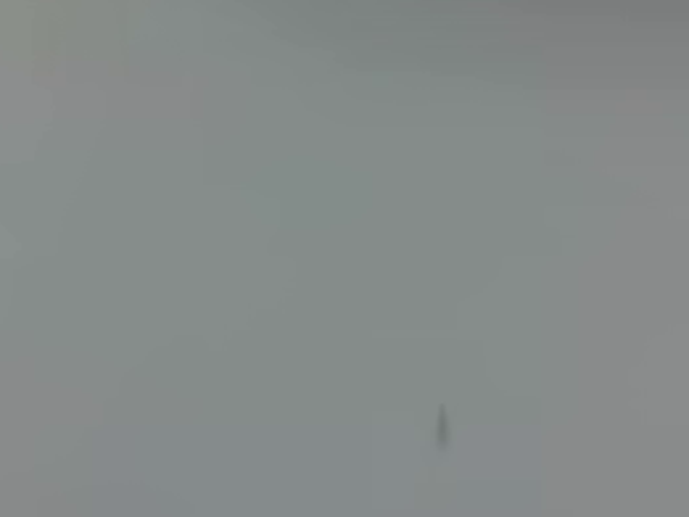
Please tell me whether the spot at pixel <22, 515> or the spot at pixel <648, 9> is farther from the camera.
spot at pixel <648, 9>
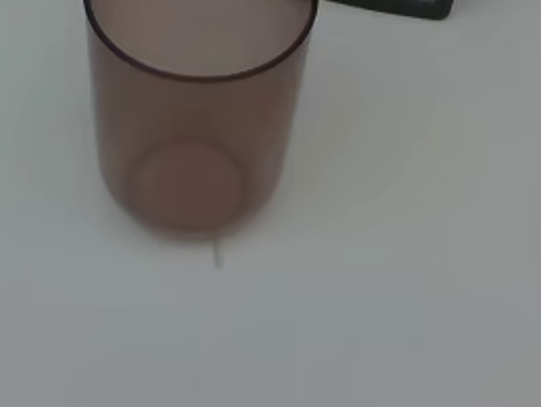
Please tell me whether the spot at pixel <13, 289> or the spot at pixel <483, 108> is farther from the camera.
spot at pixel <483, 108>
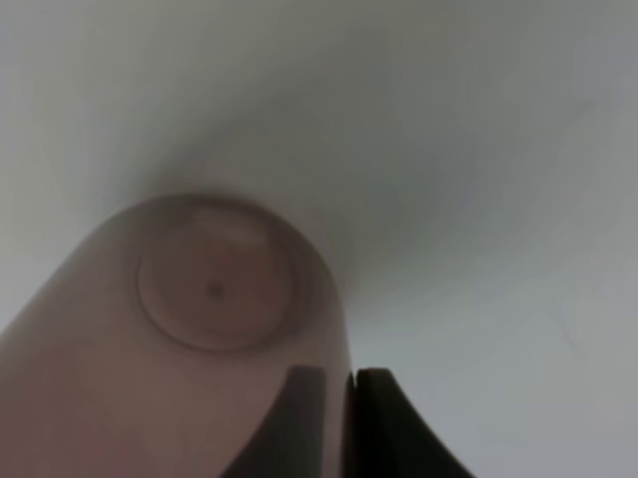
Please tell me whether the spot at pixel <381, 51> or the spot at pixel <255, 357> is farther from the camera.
spot at pixel <255, 357>
